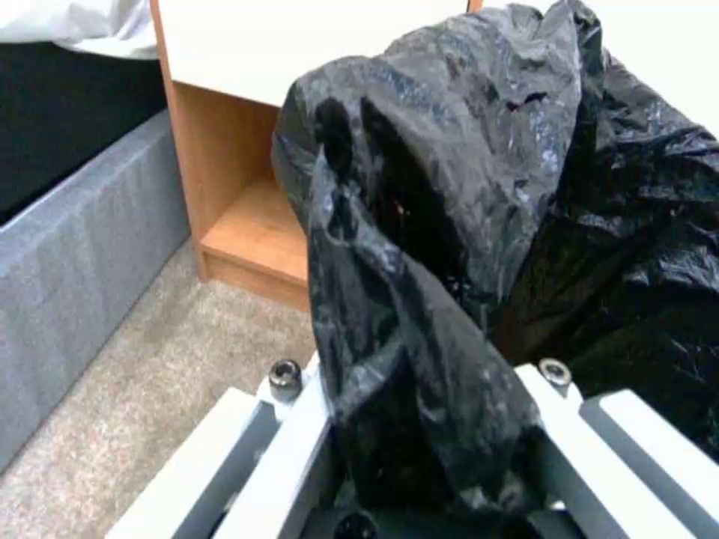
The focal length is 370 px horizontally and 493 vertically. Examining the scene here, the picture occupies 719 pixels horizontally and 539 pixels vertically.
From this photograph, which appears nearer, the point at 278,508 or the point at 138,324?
the point at 278,508

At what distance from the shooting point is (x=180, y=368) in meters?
0.547

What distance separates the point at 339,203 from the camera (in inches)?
3.46

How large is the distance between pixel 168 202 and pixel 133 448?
317 mm

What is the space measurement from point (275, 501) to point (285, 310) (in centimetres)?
57.6

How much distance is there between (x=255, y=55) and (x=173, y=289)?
0.364 meters

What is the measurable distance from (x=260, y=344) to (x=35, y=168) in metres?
0.335

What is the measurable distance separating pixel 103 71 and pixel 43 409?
349 mm

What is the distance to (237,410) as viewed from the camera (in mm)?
91

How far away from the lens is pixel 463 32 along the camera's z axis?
0.119 meters

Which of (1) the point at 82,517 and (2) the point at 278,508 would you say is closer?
(2) the point at 278,508

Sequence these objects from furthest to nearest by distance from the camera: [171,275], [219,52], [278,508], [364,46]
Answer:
[171,275] > [219,52] > [364,46] > [278,508]

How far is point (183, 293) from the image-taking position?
63.8 centimetres

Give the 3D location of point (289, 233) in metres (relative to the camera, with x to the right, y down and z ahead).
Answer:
(-0.121, -0.047, 0.646)

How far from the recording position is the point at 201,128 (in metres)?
0.557

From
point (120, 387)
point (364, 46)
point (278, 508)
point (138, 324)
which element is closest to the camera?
point (278, 508)

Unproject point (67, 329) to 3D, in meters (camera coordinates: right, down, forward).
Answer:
(-0.386, 0.060, 0.481)

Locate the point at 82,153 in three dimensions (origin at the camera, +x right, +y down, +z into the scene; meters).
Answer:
(-0.387, -0.121, 0.508)

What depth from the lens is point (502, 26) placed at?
131mm

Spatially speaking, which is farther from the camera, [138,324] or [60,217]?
[138,324]

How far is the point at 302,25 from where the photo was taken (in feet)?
1.299

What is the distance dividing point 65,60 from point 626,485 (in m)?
0.612

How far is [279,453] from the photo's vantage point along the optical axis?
0.079 meters
